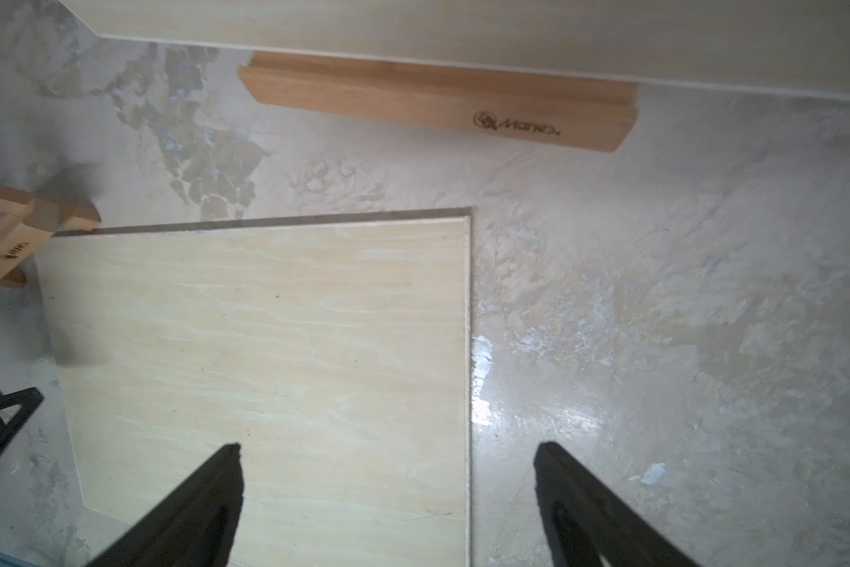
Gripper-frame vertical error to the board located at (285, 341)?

down 0.066m

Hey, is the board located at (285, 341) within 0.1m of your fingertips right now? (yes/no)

no

